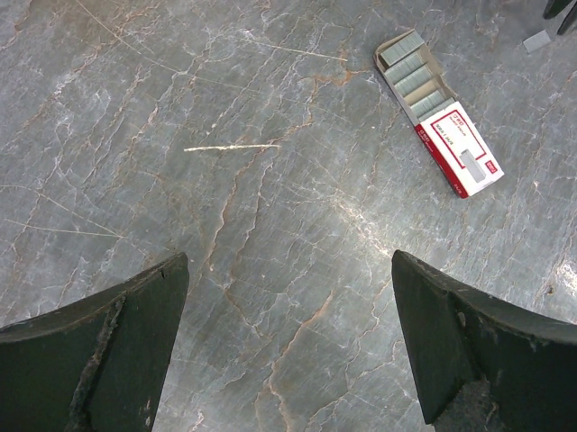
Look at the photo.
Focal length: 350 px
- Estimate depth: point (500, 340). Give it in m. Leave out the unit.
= 0.071
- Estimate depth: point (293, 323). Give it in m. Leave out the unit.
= 0.257
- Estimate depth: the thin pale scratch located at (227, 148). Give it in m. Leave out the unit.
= 0.260
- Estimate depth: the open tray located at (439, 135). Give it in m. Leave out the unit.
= 0.271
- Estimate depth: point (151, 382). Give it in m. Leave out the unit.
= 0.111
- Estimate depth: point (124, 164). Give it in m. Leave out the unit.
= 0.248
